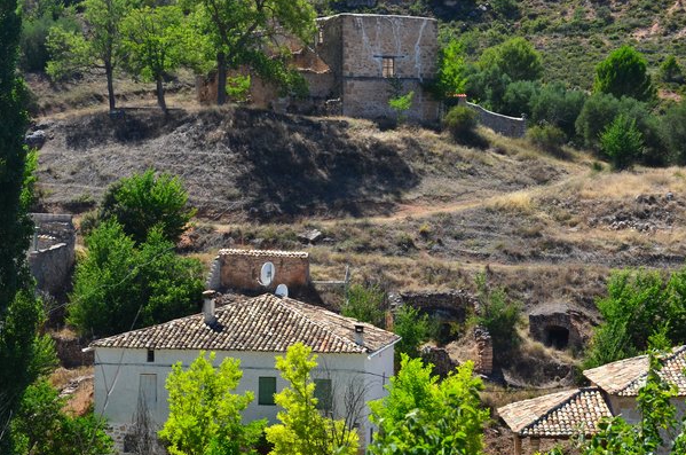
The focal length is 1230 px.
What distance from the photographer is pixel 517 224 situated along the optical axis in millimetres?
48300

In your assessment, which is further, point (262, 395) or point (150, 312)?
point (150, 312)

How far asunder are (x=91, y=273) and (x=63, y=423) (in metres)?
10.5

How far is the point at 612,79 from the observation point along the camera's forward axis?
233 ft

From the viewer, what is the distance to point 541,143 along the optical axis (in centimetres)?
5942

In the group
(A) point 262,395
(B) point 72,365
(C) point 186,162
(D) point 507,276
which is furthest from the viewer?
(C) point 186,162

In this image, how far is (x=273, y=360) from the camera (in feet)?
100

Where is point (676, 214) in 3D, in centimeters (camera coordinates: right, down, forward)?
(1319, -50, 4863)

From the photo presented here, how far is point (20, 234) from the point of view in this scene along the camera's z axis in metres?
23.0

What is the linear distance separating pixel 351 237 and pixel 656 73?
39.2m

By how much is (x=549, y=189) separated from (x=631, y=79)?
883 inches

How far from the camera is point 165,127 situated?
179 ft

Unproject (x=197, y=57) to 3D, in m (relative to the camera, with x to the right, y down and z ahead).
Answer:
(-6.52, -7.60, 55.54)

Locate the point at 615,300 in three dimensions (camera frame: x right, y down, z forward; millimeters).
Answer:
(8256, 2220, 37219)

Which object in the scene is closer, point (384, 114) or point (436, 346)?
point (436, 346)

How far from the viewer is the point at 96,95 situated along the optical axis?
63.2 m

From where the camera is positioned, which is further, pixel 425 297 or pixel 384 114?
pixel 384 114

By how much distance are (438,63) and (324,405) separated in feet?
109

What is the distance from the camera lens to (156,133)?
5450 centimetres

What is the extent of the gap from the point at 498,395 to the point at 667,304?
21.7 feet

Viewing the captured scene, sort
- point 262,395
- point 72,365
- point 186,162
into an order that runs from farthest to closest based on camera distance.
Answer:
point 186,162, point 72,365, point 262,395

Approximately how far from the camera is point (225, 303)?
37640 mm

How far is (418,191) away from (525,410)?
2280 centimetres
